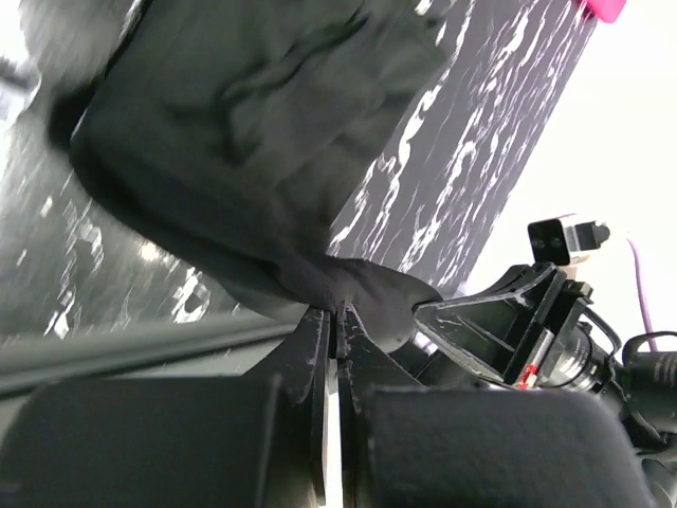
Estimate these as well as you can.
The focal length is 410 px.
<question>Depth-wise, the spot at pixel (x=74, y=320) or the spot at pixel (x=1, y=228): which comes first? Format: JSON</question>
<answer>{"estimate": "spot at pixel (x=1, y=228)"}</answer>
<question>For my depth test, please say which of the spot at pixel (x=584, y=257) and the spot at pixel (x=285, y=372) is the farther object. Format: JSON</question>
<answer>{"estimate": "spot at pixel (x=584, y=257)"}</answer>
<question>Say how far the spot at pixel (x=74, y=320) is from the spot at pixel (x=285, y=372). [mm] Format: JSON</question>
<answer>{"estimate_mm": 223}</answer>
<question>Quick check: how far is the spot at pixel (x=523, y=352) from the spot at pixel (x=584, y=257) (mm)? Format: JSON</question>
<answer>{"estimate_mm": 105}</answer>
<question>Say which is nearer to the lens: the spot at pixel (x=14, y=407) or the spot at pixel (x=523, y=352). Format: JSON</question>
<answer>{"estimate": "spot at pixel (x=14, y=407)"}</answer>
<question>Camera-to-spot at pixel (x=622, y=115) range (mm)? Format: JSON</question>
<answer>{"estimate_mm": 683}</answer>
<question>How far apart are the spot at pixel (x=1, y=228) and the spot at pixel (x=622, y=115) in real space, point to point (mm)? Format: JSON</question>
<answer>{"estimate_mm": 832}</answer>
